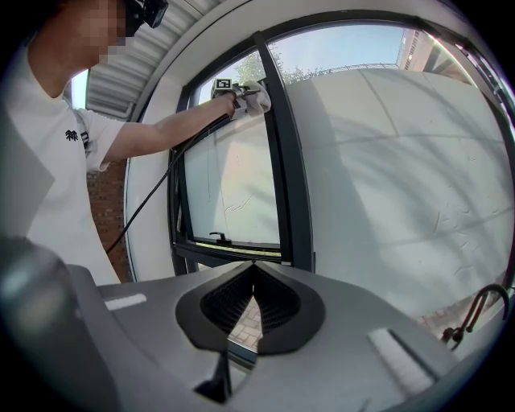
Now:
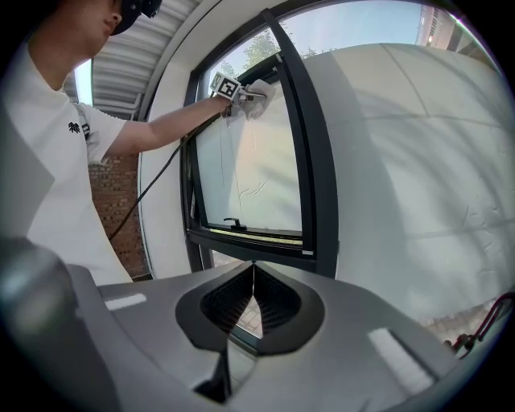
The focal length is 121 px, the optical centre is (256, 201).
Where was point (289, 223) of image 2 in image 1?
[270, 236]
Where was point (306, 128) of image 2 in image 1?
[282, 153]
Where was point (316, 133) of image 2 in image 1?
[291, 158]
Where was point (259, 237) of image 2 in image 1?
[243, 250]
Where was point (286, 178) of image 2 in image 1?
[267, 195]
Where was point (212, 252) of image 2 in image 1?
[197, 265]
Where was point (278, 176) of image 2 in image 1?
[261, 193]
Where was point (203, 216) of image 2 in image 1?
[189, 230]
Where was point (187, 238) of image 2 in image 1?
[174, 251]
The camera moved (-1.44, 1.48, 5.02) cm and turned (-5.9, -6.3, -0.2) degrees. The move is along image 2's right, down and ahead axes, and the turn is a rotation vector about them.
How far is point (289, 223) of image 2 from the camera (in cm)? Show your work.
Match in image 1: (270, 236)
Lens distortion: small
With the camera's turn undone = (270, 236) rotated by (5.9, 6.3, 0.2) degrees = (283, 223)
Disparity in x = 283 - 289 = -6 px, too small to triangulate
Depth ≈ 54.8 cm
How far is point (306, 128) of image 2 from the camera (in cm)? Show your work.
Match in image 1: (282, 153)
Lens distortion: too large to triangulate
Depth ≈ 31.6 cm
